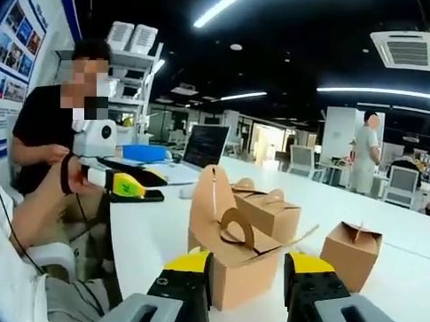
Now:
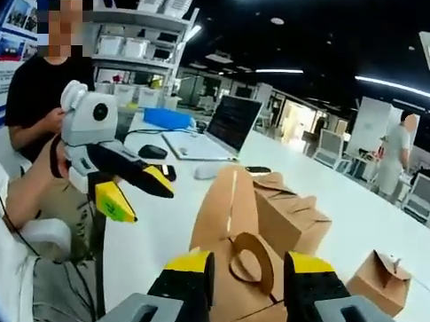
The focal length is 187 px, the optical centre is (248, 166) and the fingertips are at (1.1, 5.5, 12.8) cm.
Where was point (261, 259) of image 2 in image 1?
[243, 226]
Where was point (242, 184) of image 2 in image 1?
[220, 178]
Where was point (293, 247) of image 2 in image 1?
[272, 228]
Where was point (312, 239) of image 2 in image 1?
[286, 221]
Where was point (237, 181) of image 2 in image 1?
[218, 176]
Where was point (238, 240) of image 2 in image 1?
[224, 219]
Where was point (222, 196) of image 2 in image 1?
[205, 189]
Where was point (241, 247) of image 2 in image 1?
[227, 222]
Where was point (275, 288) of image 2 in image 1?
[257, 244]
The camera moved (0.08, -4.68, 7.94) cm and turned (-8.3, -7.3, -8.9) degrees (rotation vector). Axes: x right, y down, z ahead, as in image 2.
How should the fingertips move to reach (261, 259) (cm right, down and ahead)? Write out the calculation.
Same point in image 1: (243, 226)
Lens distortion: too large to triangulate
Depth: about 15.6 cm
Right of the camera: about 1.1 cm
Down from the camera: about 8.5 cm
Offset = (right, down, depth) - fingertips = (1.1, 8.5, 15.6) - (1.1, 5.5, 12.8) = (0.0, 3.0, 2.8) cm
Would closing now pinch that exact spot? no
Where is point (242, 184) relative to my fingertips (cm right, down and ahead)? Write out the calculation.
Same point in image 1: (220, 178)
Lens distortion: small
Corrected for the turn = (220, 178) rotated by (8.3, 7.3, 8.9) degrees = (245, 148)
Shift in y = 148 - 184 = -36 px
Pixels from centre = 148 - 166 = -18 px
Depth = (focal length * move down - pixels from centre * move ahead) / shift = (187 * (-4.68) - (-18) * 7.94) / (-36) = (-875.16 - (-142.92)) / (-36) = -732.24 / (-36) = 20.3 cm
Right of the camera = (x - centre x) * depth / focal length = (242 - 248) * 20.3 / 187 = -0.7 cm
Down from the camera = (y - centre y) * depth / focal length = (184 - 166) * 20.3 / 187 = 2.0 cm
Offset = (right, down, depth) - fingertips = (-0.7, 2.0, 20.3) - (1.1, 5.5, 12.8) = (-1.8, -3.5, 7.5) cm
Would closing now pinch that exact spot? no
